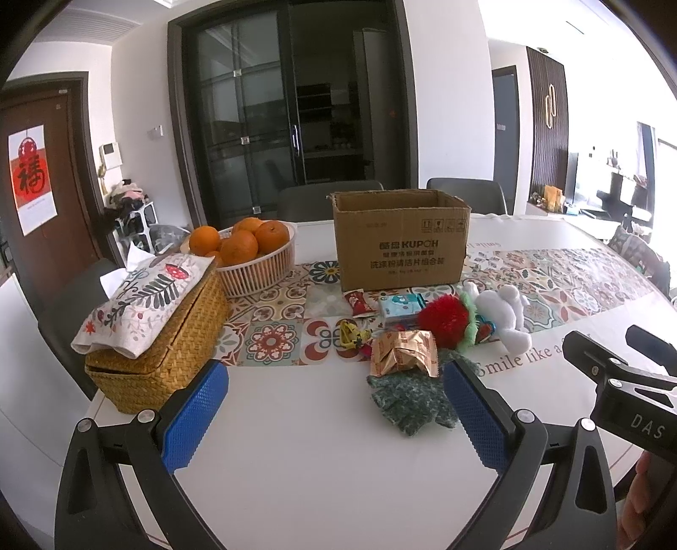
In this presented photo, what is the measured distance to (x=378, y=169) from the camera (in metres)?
1.684

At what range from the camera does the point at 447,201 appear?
1.533ft

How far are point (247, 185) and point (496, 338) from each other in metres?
1.706

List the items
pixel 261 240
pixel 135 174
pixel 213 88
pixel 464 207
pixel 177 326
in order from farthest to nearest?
pixel 135 174, pixel 213 88, pixel 261 240, pixel 464 207, pixel 177 326

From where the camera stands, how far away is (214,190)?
1595 mm

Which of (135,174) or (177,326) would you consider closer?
(177,326)

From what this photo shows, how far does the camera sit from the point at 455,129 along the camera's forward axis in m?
1.307

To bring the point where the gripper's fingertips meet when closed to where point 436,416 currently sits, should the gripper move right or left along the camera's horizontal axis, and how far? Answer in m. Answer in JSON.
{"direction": "right", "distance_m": 0.103}

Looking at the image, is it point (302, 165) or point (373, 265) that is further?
point (302, 165)

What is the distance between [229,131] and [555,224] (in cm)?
187.0

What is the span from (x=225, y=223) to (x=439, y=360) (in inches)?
71.16

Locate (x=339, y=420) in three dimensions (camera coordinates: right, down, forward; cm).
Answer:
(0.4, 14.8, 26.3)

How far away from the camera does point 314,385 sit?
307mm

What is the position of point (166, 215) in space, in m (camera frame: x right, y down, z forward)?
(-1.220, -0.526, 1.544)

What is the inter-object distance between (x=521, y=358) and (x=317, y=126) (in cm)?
180.0

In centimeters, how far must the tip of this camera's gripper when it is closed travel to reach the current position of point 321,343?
24.4

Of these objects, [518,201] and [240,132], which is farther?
[518,201]

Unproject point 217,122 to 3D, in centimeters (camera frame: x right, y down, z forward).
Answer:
(-78.1, -109.8, 133.7)

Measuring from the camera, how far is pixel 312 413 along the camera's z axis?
273 mm

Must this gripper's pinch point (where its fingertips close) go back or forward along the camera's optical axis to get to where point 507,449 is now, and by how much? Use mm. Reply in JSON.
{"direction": "back", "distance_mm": 78}

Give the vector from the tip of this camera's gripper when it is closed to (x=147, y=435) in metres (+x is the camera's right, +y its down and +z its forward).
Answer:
(-0.055, 0.009, -0.078)

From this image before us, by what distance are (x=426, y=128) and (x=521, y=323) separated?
1.459 m

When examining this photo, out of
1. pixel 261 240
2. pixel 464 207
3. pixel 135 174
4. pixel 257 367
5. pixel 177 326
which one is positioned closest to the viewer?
pixel 177 326

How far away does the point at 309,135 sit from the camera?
158.9cm

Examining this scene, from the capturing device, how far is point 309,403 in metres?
0.284

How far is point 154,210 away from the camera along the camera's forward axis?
1493 mm

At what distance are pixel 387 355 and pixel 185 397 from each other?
0.788 feet
